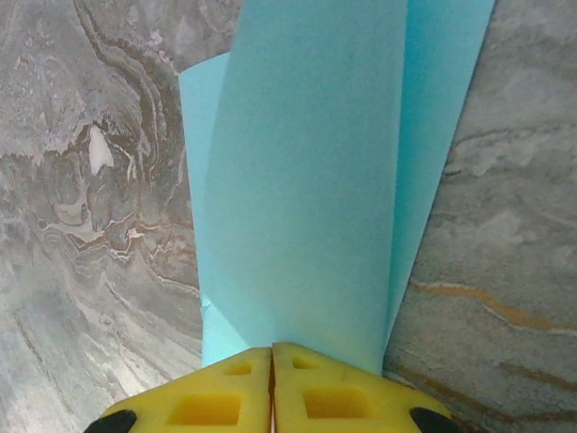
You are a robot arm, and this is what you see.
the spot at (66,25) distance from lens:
6.2 inches
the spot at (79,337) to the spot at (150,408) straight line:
6.4 inches
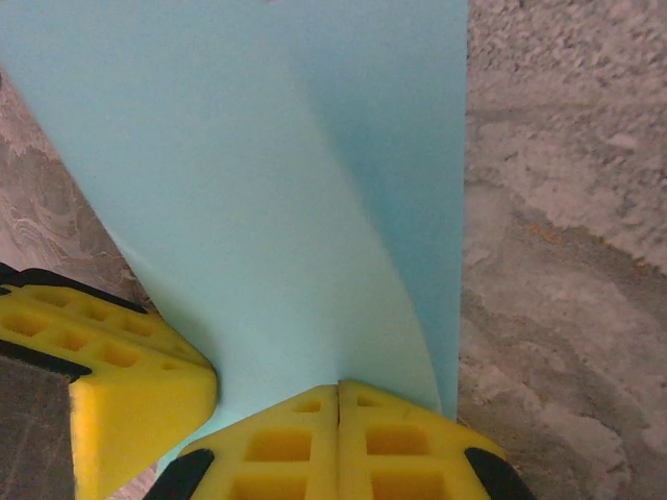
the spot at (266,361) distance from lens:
4.3 inches
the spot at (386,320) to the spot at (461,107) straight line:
1.7 inches
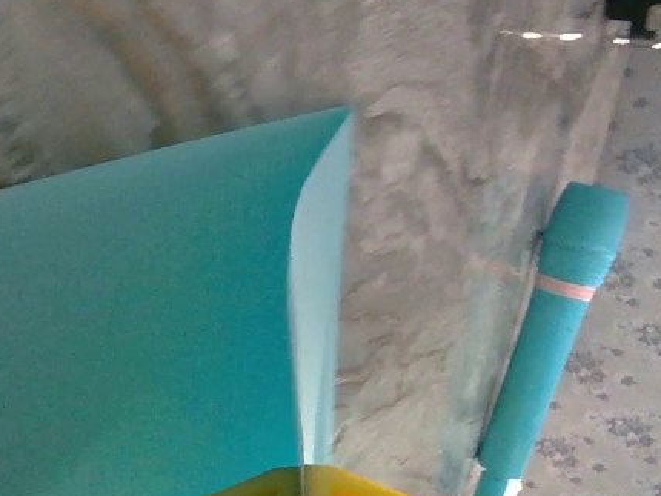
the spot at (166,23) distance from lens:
3.4 inches
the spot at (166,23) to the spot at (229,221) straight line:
1.4 inches
